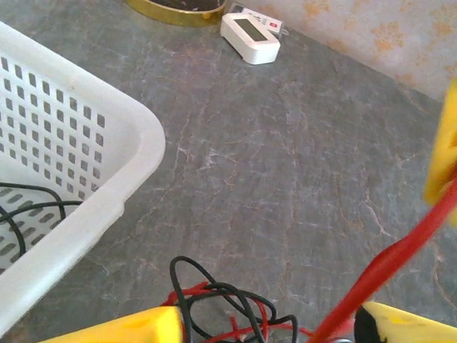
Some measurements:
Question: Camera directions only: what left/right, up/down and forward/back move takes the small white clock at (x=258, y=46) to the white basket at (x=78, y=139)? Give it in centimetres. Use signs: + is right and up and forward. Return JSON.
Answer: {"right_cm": -11.6, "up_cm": -16.7, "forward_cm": -22.3}

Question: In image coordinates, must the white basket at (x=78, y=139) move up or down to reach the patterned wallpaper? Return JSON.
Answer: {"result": "up"}

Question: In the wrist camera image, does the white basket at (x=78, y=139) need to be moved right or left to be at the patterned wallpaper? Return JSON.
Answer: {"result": "right"}

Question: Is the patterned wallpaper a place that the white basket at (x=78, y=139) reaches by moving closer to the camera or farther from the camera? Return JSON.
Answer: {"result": "farther"}

